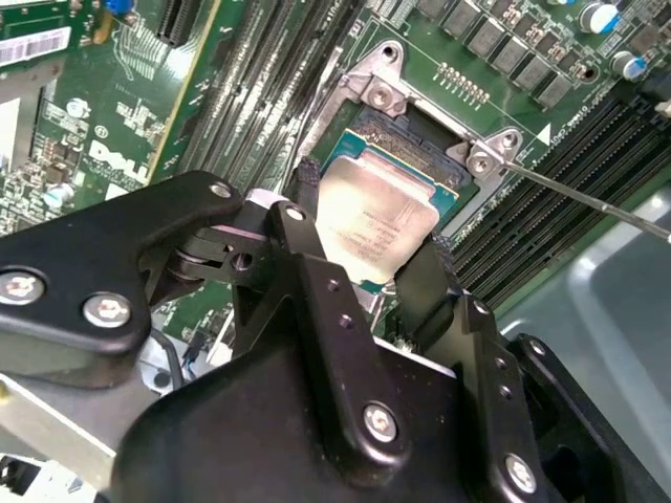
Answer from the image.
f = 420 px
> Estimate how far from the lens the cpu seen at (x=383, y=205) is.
142 millimeters.
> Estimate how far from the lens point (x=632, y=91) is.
142 millimeters.
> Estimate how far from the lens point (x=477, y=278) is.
194 millimeters.
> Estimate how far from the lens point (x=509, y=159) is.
161 millimeters.
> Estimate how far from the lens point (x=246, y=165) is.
170 millimeters.
